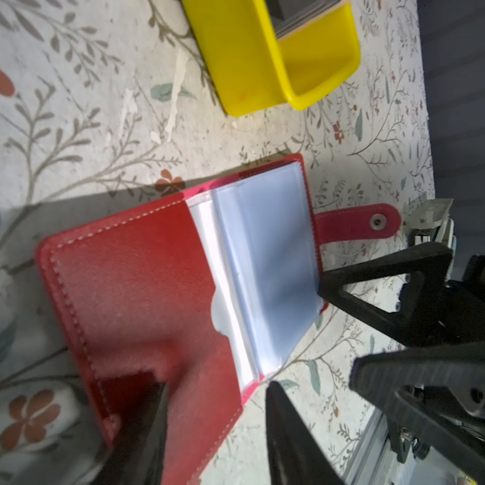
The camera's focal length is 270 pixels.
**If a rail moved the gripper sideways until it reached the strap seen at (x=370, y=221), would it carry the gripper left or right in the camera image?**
Right.

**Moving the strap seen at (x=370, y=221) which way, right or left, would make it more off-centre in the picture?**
Right.

